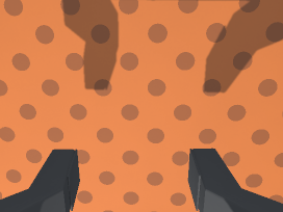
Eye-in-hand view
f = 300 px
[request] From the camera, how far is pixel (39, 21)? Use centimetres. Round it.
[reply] 12 centimetres.
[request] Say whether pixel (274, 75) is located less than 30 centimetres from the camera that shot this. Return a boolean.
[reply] True
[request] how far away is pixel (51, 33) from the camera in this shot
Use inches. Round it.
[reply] Maybe 5 inches.
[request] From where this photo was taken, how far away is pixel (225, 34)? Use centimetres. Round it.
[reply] About 12 centimetres.
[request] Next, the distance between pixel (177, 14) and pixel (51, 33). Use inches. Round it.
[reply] I'd say 2 inches.
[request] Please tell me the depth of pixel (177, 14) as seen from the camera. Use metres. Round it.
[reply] Estimated at 0.12 metres.
